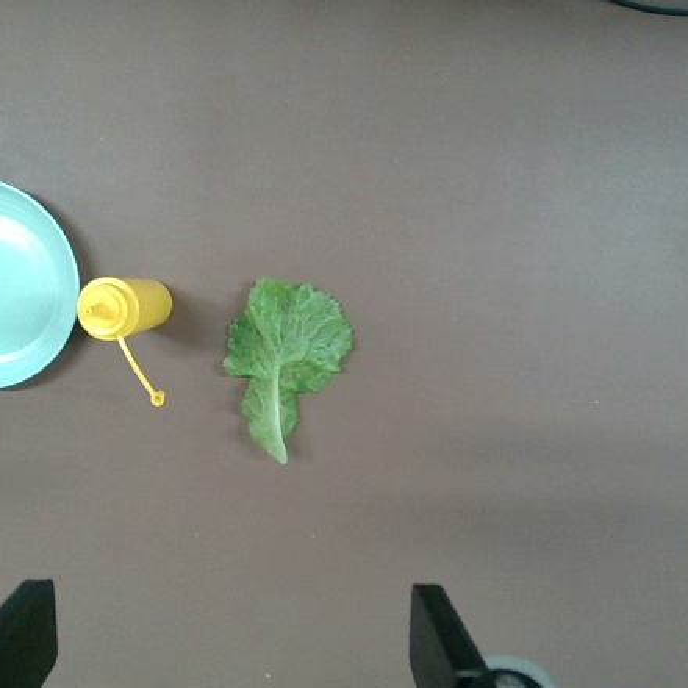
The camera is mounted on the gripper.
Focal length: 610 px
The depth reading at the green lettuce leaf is 22.8 inches.
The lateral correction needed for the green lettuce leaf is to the right.
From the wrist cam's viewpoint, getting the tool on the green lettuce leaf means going up.
